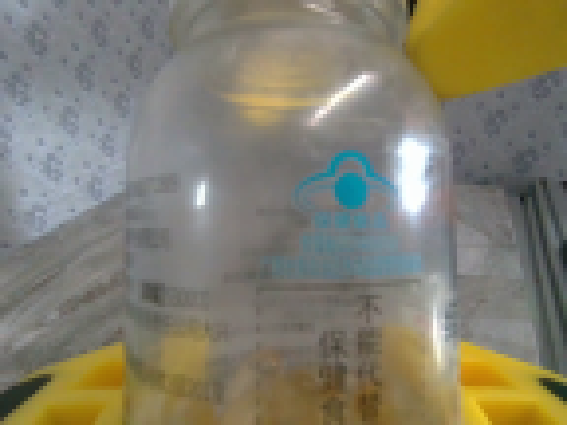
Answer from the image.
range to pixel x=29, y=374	13.6 in.
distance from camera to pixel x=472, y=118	24.1 in.
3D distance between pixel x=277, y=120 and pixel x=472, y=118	26.3 in.
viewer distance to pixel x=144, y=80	28.7 in.
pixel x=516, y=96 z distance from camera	22.4 in.
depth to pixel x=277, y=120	2.1 in.
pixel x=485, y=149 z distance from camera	24.7 in.
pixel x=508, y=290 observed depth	15.4 in.
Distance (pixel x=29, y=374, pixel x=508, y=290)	20.4 in.
